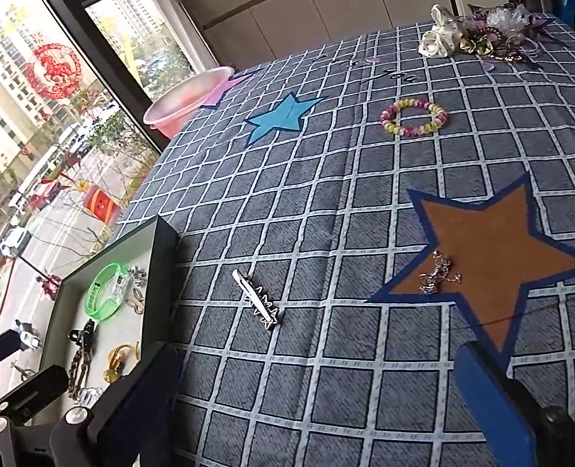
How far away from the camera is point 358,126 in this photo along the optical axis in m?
0.346

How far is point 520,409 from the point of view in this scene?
0.059 metres

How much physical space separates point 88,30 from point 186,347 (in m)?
1.363

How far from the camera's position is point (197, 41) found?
4.396 feet

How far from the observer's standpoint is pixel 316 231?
0.272 meters

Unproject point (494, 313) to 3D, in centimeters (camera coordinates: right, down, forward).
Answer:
(12.4, 4.7, 16.5)

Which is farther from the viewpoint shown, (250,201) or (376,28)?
(376,28)

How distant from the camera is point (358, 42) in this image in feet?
1.774

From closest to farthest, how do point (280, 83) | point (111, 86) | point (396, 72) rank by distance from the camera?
point (396, 72), point (280, 83), point (111, 86)

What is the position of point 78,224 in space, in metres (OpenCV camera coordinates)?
(-0.752, -0.044, 1.005)

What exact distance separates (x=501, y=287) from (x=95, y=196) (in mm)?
1260

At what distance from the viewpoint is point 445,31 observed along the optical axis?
35.8 cm

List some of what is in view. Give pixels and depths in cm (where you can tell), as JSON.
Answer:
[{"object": "small silver chain", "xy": [439, 274]}, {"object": "checked tablecloth", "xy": [324, 208], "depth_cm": 28.4}, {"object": "pastel bead bracelet", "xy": [413, 117]}, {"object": "silver hair clip", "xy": [258, 299], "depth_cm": 24.8}]

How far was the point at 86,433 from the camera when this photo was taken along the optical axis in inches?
2.42

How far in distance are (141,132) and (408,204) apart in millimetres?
1362

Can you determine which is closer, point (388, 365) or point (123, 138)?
point (388, 365)

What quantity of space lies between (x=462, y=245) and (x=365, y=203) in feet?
0.300

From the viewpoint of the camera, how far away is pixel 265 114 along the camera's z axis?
1.560 feet
